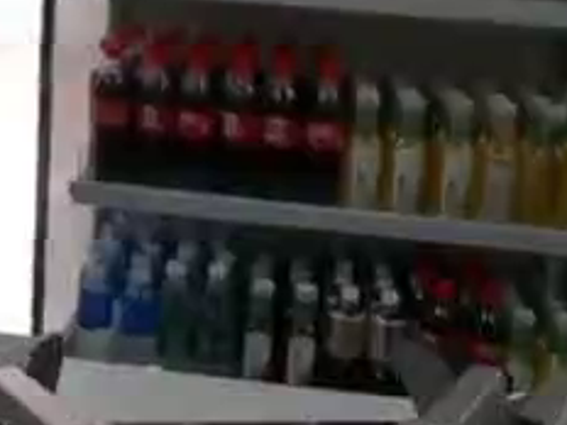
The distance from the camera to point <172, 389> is 584 mm.
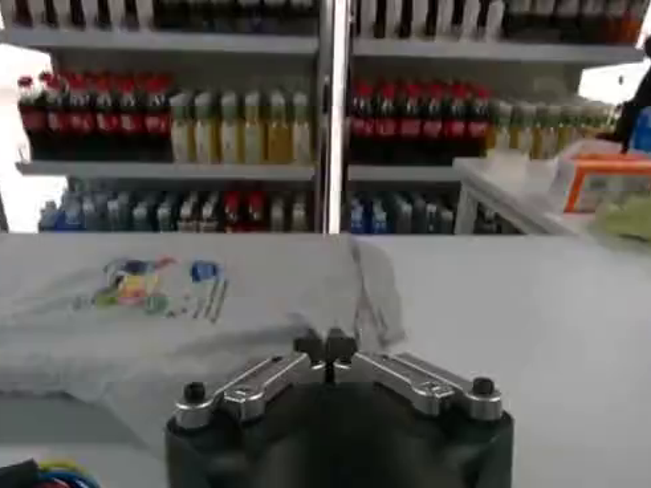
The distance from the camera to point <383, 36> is 1279 mm.
